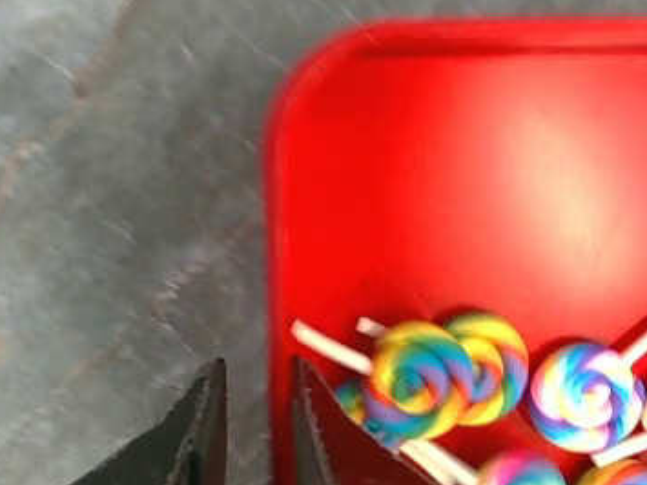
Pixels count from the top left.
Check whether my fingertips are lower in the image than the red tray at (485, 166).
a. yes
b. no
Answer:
a
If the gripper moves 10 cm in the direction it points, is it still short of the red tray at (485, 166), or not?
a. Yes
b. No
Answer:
b
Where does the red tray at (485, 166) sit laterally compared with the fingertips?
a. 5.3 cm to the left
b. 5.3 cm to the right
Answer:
b
